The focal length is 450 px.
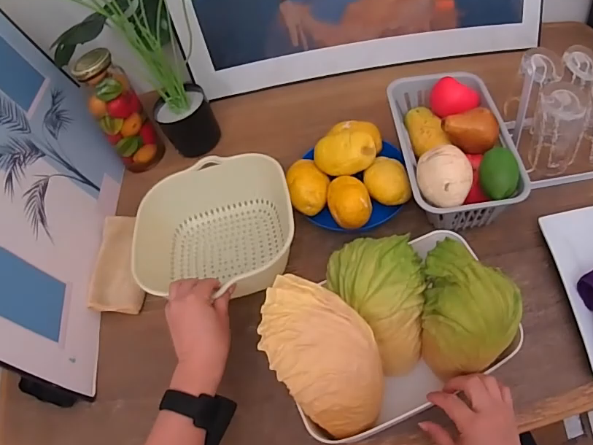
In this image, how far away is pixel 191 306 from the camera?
0.457m

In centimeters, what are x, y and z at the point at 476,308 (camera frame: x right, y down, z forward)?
(15.6, 7.6, 36.3)

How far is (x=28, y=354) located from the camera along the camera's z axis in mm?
487

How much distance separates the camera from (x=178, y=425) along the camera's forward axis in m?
0.389

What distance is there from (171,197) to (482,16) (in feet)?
2.189

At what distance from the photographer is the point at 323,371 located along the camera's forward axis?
0.364 m

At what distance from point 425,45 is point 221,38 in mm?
392

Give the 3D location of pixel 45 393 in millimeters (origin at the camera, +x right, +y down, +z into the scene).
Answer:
(-374, 252, 553)

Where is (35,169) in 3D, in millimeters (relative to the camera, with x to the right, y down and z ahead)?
(-407, -82, 610)

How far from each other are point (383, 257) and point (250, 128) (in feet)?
1.626

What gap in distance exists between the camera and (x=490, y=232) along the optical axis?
23.57 inches

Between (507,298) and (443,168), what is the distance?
204 mm

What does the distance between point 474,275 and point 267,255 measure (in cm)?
26.4

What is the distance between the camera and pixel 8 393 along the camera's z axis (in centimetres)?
58.1

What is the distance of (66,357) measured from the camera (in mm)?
548

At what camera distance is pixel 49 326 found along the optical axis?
1.765 feet

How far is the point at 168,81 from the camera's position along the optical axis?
0.715 metres
